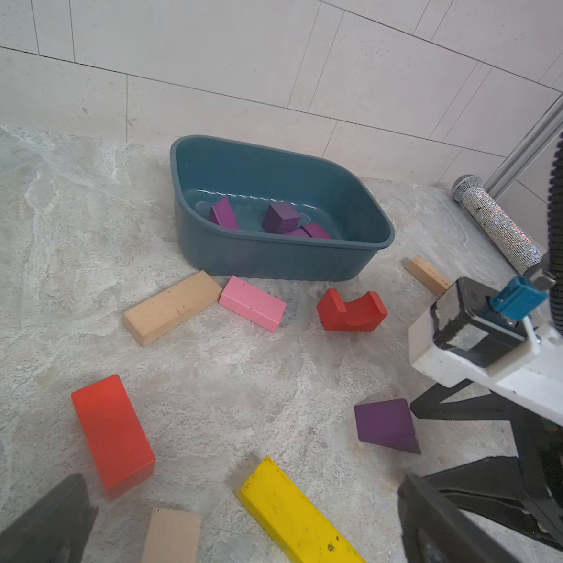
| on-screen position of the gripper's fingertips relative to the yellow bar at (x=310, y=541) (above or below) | Above |
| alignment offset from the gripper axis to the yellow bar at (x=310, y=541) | Right by 1 in / down by 5 in |
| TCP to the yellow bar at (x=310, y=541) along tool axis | 2 in |
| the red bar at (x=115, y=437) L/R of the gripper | Left |
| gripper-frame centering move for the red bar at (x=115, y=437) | Left by 3 in / down by 3 in |
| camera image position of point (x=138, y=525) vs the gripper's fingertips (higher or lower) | Lower |
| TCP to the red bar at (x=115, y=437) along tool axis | 3 in |
